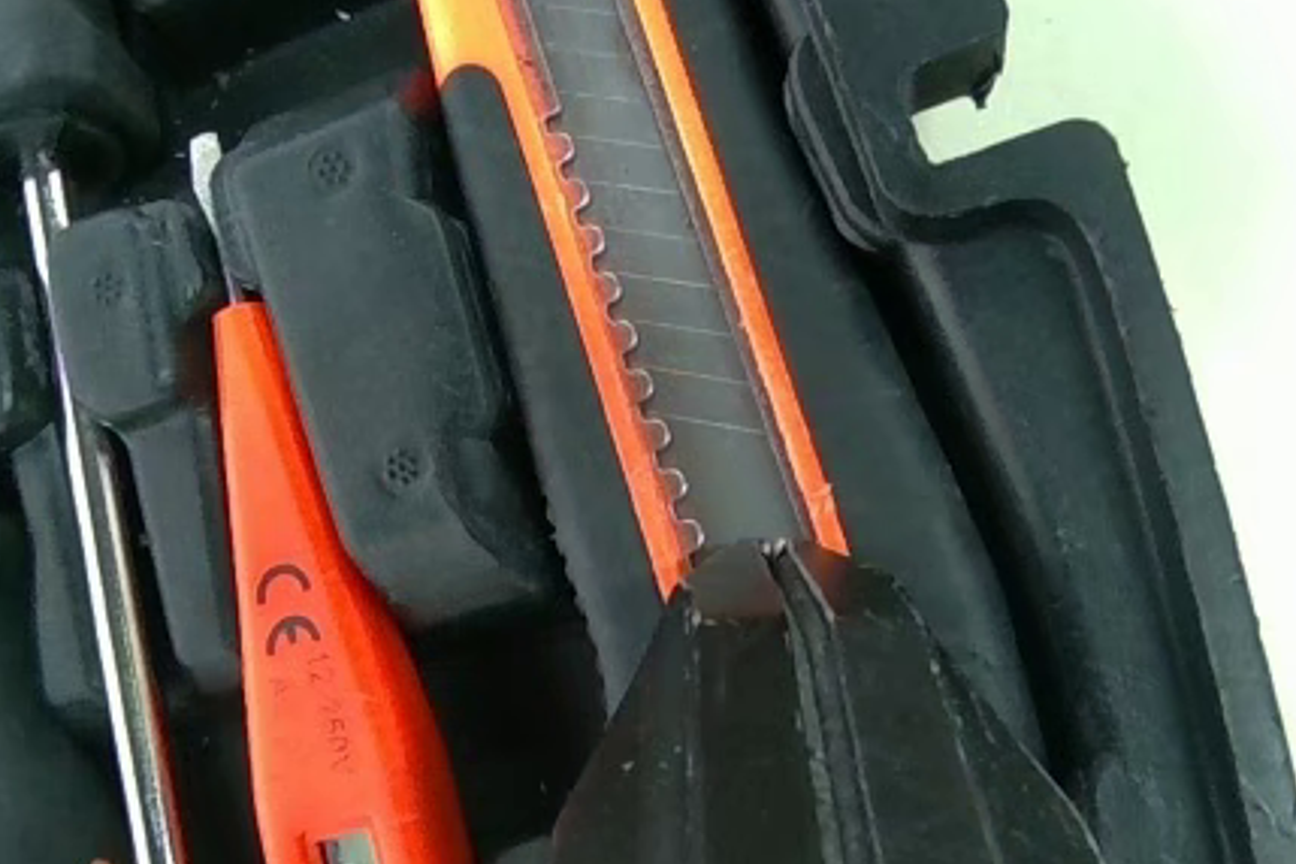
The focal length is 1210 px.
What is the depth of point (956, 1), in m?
0.089
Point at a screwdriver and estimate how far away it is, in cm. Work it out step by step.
Location: (357, 808)
Endpoints: (251, 756), (432, 721)
Size in pixels = sqrt((432 - 251)^2 + (756 - 721)^2) = 184 px
Physical size ≈ 1.5 cm
Distance from the camera = focal length * physical size / size in pixels = 1210 * 1.5 / 184 = 9.9 cm
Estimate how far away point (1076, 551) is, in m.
0.089
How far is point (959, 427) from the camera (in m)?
0.095
